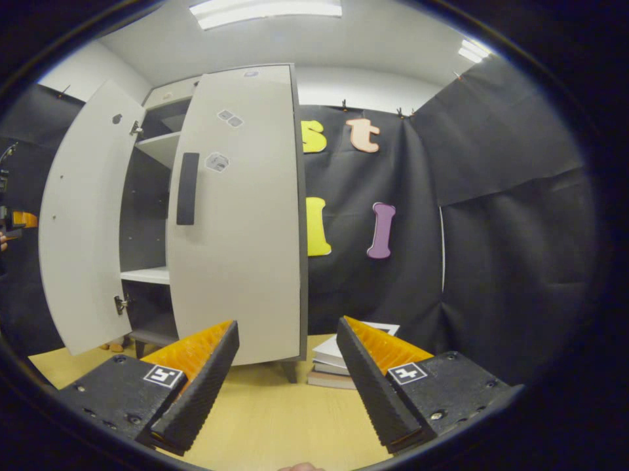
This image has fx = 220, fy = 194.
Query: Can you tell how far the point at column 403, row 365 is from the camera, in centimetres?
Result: 7.3 cm
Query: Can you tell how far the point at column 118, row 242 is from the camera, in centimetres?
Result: 39.9 cm
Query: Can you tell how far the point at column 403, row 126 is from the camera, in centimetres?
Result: 106.7 cm
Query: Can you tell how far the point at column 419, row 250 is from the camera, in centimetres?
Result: 96.8 cm
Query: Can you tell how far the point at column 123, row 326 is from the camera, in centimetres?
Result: 35.7 cm
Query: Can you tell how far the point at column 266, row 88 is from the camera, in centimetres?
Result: 45.0 cm
